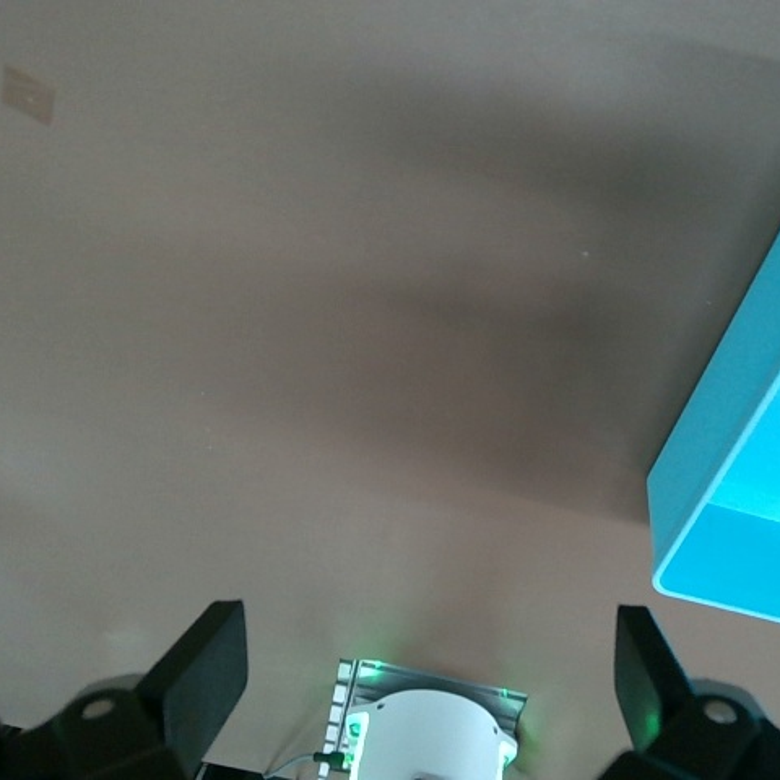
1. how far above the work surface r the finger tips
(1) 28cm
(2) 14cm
1
